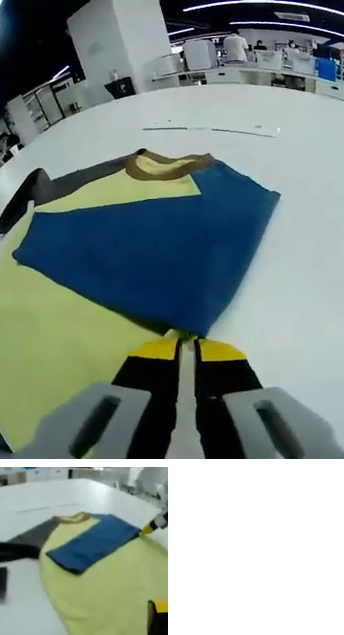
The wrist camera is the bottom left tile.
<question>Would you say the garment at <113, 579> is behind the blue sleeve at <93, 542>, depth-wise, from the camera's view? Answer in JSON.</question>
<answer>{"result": false}</answer>
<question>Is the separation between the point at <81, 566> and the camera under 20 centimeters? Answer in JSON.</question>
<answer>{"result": false}</answer>
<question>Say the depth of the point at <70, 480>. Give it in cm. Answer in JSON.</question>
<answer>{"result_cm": 109}</answer>
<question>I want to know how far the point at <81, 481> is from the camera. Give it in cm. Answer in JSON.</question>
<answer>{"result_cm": 111}</answer>
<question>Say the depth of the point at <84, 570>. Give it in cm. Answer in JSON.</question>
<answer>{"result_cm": 29}</answer>
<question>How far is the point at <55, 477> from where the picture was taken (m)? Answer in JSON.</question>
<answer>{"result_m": 2.28}</answer>
